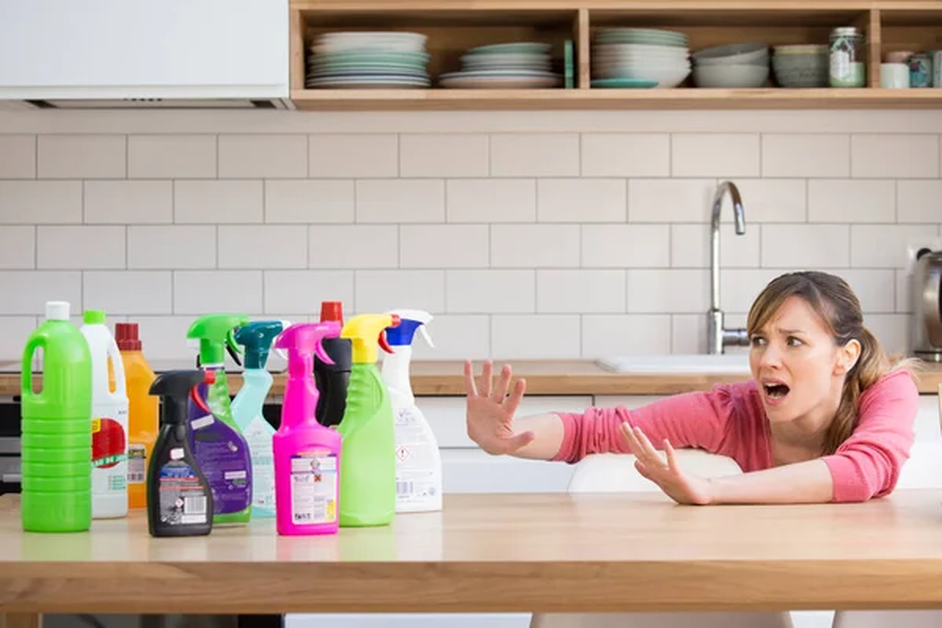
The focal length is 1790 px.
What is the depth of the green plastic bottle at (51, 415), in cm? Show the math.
Opposite edges: (56, 301), (55, 531)
Physical span ≈ 29.7 cm
Apparent span = sqrt((56 - 55)^2 + (531 - 301)^2) = 230 px
Depth = focal length * physical span / apparent span = 1790 * 29.7 / 230 = 231.1 cm
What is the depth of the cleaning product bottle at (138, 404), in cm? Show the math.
Opposite edges: (131, 323), (145, 508)
Physical span ≈ 25.7 cm
Apparent span = sqrt((145 - 131)^2 + (508 - 323)^2) = 186 px
Depth = focal length * physical span / apparent span = 1790 * 25.7 / 186 = 247.3 cm
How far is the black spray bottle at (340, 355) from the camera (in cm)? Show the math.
Opposite edges: (333, 301), (333, 426)
Physical span ≈ 17.0 cm
Apparent span = 426 - 301 = 125 px
Depth = focal length * physical span / apparent span = 1790 * 17.0 / 125 = 243.4 cm
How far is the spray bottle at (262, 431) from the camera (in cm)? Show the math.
Opposite edges: (264, 319), (252, 517)
Physical span ≈ 27.0 cm
Apparent span = sqrt((264 - 252)^2 + (517 - 319)^2) = 198 px
Depth = focal length * physical span / apparent span = 1790 * 27.0 / 198 = 244.1 cm
